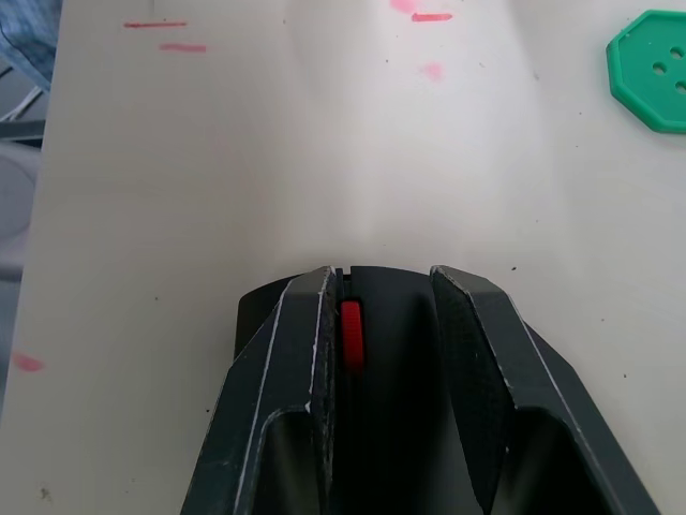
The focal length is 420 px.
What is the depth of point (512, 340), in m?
0.065
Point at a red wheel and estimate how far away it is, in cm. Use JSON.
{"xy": [351, 332], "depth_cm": 9.2}
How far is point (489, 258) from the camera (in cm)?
12.0
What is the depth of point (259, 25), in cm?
14.2
